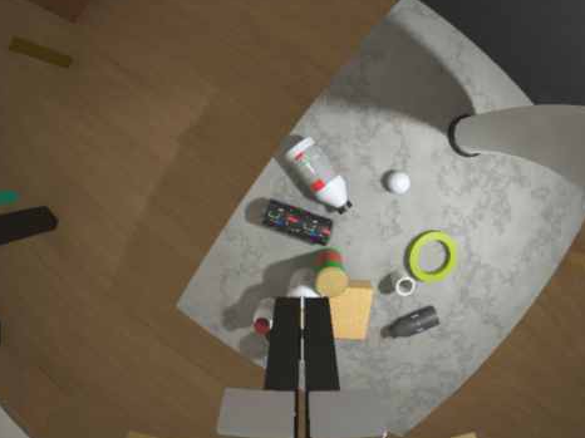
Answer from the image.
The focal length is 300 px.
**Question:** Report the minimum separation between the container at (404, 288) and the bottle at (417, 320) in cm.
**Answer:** 7.1 cm.

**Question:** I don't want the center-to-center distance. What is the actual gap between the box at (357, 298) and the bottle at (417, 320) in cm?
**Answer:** 5.4 cm.

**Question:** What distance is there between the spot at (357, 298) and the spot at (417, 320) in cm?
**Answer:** 14.8 cm.

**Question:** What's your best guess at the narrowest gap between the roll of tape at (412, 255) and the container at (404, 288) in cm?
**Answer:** 1.2 cm.

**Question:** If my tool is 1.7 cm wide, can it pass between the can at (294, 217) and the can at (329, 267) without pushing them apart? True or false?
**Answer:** False.

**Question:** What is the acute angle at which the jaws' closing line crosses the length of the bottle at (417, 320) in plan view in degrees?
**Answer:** 22 deg.

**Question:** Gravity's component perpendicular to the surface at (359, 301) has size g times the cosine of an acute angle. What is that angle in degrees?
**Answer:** 0 deg.

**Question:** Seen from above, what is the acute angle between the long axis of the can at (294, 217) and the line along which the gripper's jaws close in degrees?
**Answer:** 18 deg.

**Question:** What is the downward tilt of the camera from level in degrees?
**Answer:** 80 deg.

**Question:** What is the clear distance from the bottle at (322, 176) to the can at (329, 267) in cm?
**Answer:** 7.2 cm.

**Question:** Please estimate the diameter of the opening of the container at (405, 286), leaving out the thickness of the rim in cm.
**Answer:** 3.1 cm.

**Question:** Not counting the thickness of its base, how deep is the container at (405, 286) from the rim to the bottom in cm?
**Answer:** 5.6 cm.

